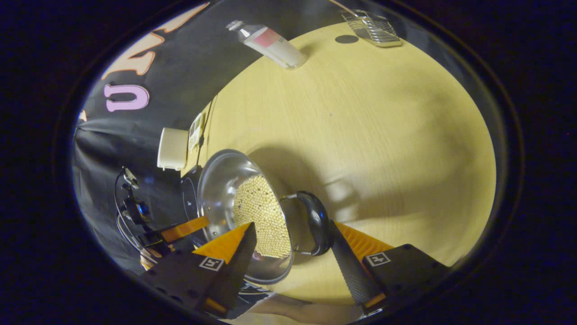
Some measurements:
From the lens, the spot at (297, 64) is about 9.3 in away.
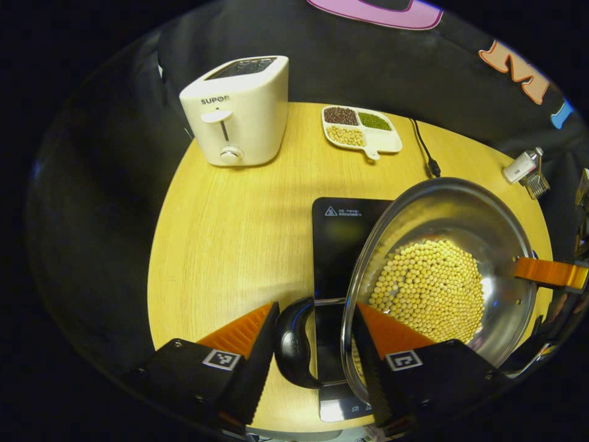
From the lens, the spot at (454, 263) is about 6.8 in away.
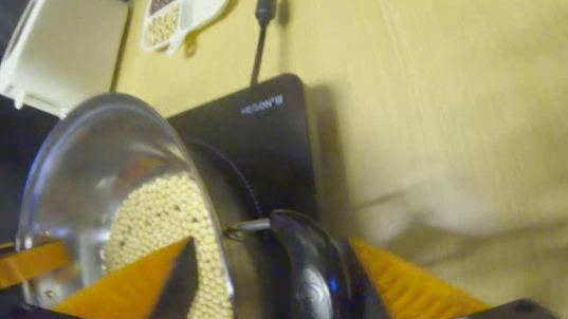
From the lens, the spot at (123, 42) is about 18.5 in away.
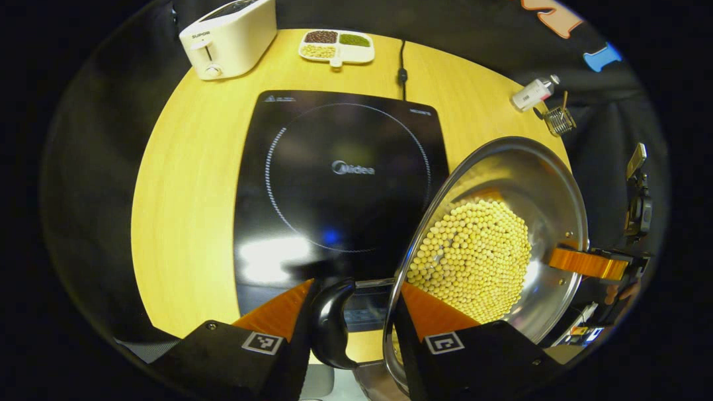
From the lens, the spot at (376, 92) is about 13.0 in away.
